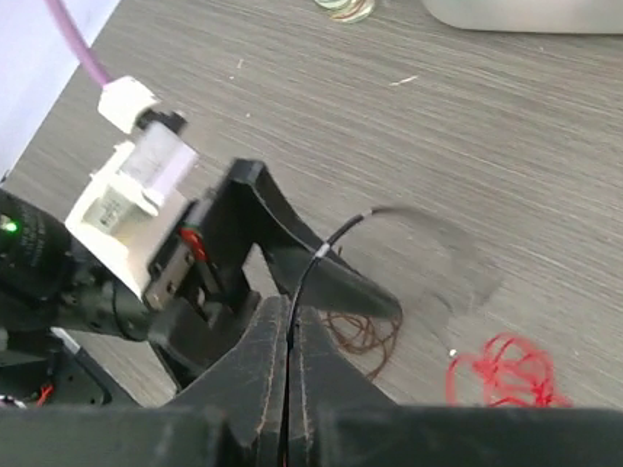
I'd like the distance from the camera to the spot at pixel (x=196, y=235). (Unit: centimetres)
about 27.1 centimetres
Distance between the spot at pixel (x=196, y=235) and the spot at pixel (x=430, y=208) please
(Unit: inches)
about 9.2 inches
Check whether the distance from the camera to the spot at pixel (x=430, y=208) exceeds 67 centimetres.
no
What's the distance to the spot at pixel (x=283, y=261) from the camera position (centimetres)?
about 32.4 centimetres
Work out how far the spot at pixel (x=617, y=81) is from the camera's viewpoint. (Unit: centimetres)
about 42.0 centimetres
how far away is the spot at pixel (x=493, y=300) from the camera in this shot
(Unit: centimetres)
about 40.9 centimetres
